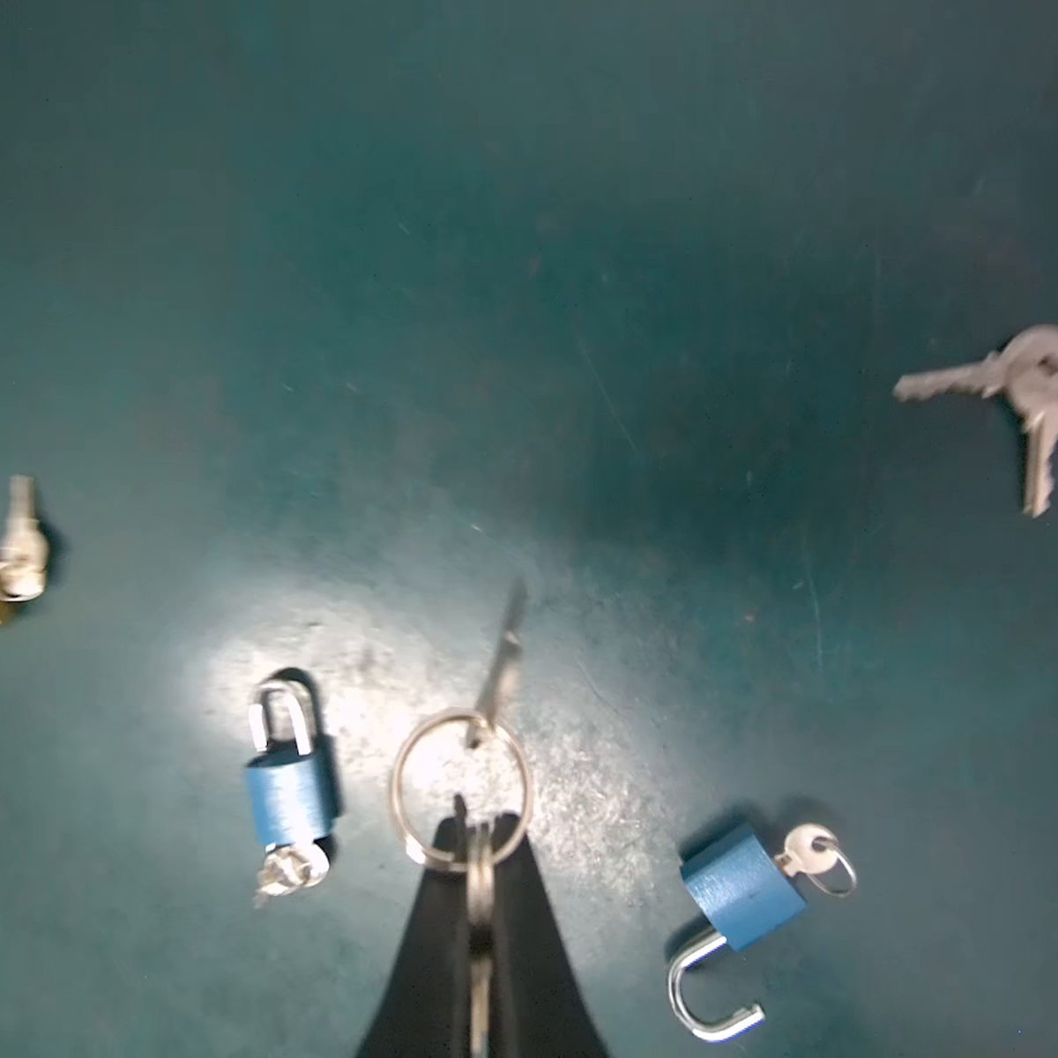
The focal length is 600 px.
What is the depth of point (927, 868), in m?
0.166
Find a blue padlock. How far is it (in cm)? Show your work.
Location: (289, 773)
Opposite edges: (280, 676), (302, 888)
Size in the image = sqrt((302 - 280)^2 + (888 - 676)^2) = 213 px
Physical size ≈ 6.8 cm
Depth = focal length * physical size / size in the image = 600 * 6.8 / 213 = 19.2 cm
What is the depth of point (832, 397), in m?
0.162
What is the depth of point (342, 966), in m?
0.200
